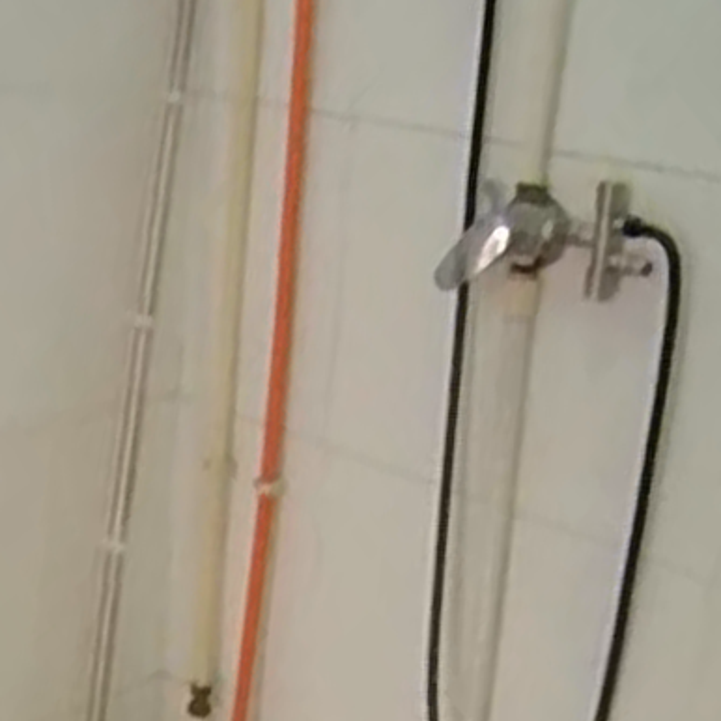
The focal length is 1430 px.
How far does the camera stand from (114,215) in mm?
1607

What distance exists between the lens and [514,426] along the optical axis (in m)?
1.454

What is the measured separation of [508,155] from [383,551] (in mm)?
460

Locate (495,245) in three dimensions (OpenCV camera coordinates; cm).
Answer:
(13.4, -11.4, 142.6)

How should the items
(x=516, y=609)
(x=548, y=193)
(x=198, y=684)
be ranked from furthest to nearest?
1. (x=198, y=684)
2. (x=516, y=609)
3. (x=548, y=193)

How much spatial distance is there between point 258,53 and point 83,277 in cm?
33.4

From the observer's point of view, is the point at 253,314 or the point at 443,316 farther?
the point at 253,314

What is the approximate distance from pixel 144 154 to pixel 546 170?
466 millimetres

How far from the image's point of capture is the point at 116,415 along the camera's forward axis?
1623 mm

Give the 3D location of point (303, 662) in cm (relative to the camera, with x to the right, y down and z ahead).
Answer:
(-6.7, 34.9, 168.5)

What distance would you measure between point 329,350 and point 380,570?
245mm

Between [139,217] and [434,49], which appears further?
[139,217]

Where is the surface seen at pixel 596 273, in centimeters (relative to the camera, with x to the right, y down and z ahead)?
(22.5, -8.3, 137.4)

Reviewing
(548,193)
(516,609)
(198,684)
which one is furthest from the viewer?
(198,684)

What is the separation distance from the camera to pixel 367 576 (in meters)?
1.591

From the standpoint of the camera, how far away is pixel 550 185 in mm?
1378

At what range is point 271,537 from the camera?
5.521ft

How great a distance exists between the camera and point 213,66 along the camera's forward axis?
1572mm

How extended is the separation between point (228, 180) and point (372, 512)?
0.401 meters

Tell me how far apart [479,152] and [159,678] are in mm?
811

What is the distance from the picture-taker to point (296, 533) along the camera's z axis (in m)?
1.660

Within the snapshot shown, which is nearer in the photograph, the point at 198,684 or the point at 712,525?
the point at 712,525

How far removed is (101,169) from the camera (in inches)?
63.94
